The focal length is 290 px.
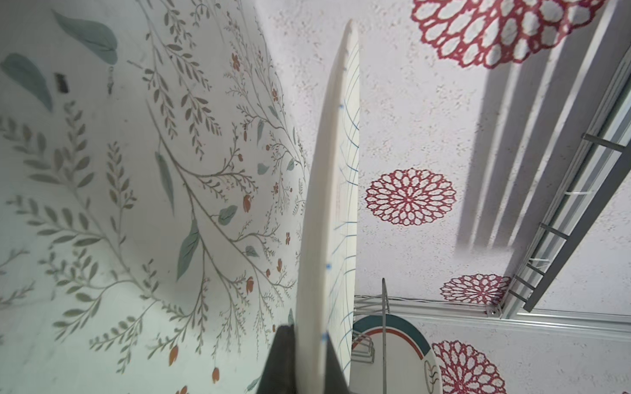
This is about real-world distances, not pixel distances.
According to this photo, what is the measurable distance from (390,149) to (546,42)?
0.225m

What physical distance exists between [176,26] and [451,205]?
52.5 centimetres

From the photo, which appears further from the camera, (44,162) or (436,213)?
(436,213)

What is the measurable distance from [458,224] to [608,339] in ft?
1.743

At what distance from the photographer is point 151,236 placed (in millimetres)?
167

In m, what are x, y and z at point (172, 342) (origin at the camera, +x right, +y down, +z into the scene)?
(-0.089, 0.084, 0.183)

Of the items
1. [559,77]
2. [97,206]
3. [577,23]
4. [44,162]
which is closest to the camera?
[44,162]

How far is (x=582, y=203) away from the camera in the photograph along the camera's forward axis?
0.457m

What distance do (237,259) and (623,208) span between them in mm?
614

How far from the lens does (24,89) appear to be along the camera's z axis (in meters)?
0.107

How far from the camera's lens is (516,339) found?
0.805 metres

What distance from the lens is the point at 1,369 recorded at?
105mm

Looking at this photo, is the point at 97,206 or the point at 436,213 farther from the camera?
the point at 436,213

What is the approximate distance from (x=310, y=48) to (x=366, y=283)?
0.676 m

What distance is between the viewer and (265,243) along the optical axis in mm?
303

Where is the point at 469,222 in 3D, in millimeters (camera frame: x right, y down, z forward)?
(302, 45, 585)

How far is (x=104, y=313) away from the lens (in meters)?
0.141

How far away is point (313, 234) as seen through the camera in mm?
79

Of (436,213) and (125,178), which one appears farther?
(436,213)

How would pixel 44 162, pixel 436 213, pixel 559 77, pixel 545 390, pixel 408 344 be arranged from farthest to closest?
pixel 545 390, pixel 436 213, pixel 408 344, pixel 559 77, pixel 44 162

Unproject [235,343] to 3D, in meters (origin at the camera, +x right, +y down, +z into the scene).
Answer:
(-0.068, 0.114, 0.249)

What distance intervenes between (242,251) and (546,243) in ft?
1.835

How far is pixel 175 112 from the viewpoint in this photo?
0.592 feet
